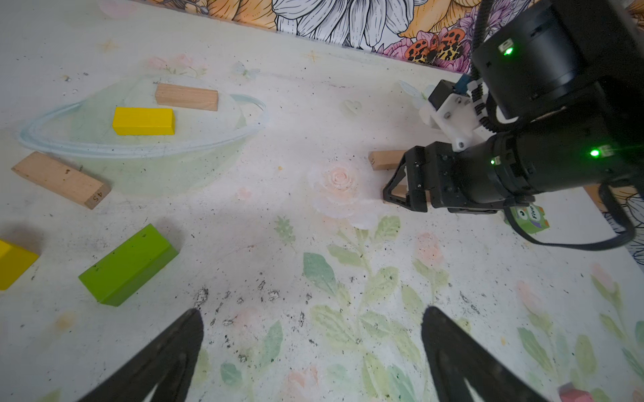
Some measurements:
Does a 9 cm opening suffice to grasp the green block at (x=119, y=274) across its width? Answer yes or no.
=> Yes.
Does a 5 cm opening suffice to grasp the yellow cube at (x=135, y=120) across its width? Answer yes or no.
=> Yes.
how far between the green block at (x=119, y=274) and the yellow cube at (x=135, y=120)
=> 17.6 cm.
